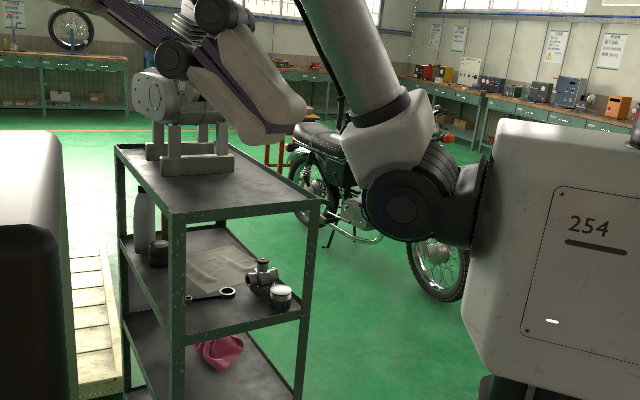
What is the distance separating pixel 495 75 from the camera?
7.906 meters

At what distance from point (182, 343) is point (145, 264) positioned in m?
0.423

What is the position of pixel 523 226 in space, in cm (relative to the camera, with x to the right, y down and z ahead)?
(20.9, 2.7, 52.3)

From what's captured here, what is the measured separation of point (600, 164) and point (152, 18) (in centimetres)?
45.3

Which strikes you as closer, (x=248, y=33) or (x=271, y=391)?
(x=248, y=33)

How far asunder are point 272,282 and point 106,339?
1.354m

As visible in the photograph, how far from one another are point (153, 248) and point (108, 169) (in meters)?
3.914

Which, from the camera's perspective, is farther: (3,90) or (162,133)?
(3,90)

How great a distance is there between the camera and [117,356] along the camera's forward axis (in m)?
2.181

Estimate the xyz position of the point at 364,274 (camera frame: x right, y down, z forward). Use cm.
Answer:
(29.1, 48.7, 333.3)

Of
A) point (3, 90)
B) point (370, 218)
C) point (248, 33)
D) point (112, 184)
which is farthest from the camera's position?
point (3, 90)

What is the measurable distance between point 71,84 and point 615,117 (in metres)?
7.280

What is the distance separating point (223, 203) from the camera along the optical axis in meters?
1.177

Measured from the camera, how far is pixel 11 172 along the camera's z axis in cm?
19.8

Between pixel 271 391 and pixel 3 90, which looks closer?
pixel 271 391

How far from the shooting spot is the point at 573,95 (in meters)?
6.267

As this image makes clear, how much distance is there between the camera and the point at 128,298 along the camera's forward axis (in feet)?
5.662

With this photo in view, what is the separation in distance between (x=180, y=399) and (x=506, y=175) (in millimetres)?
984

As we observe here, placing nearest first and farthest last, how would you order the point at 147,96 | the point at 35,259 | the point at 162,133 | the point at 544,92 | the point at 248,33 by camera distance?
the point at 35,259, the point at 248,33, the point at 147,96, the point at 162,133, the point at 544,92

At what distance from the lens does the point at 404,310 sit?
2940 mm

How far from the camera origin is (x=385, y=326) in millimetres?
2759

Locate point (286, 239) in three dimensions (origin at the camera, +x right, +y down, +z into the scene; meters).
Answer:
(-0.247, 0.292, 3.764)

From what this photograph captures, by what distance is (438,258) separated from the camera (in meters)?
2.955
